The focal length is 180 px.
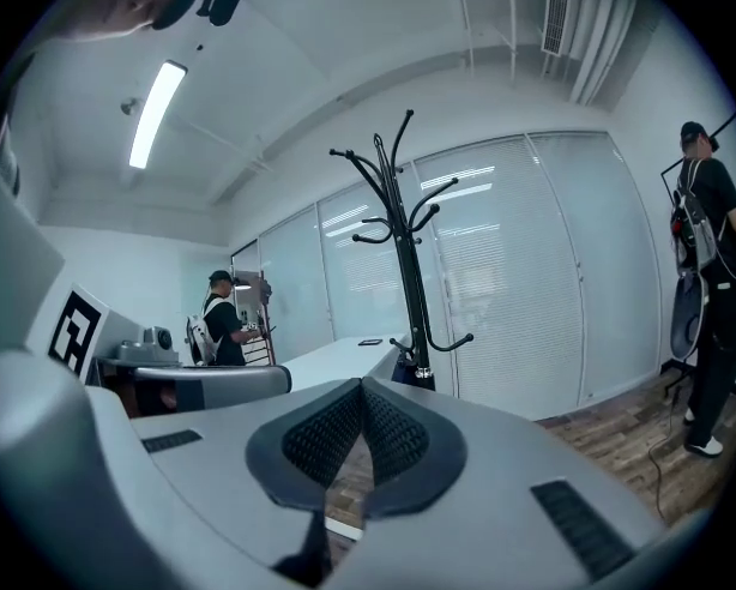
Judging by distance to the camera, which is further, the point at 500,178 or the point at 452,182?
the point at 500,178

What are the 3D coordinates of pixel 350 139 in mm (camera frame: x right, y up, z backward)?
(-177, 1640, -1558)

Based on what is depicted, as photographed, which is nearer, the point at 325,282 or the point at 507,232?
the point at 507,232

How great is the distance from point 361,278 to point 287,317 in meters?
1.04

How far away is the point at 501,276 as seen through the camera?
3.629 feet

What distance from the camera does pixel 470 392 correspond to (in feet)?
3.96

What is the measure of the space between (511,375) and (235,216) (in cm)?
407.7

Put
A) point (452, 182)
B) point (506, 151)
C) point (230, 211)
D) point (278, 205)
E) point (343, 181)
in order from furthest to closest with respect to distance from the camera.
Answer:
point (230, 211), point (278, 205), point (343, 181), point (506, 151), point (452, 182)

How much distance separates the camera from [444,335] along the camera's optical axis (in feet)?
4.25

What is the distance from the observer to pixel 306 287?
6.014 ft

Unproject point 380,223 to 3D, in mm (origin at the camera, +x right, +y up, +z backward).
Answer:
(109, 612, -1490)

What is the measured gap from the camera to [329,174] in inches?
66.29

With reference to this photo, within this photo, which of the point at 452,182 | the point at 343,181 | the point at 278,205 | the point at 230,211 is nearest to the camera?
the point at 452,182

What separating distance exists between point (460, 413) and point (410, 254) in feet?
1.37

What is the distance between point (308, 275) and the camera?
1819mm

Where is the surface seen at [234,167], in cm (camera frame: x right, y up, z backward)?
(-188.7, 181.2, -188.4)

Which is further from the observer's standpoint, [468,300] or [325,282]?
[325,282]

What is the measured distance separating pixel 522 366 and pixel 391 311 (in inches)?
42.91

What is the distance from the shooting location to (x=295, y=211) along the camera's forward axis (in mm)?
1895

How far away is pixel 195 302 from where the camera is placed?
84.27 inches

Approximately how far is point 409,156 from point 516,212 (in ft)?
3.24

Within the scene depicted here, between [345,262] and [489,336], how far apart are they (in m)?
1.32

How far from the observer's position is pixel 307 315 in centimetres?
183.1
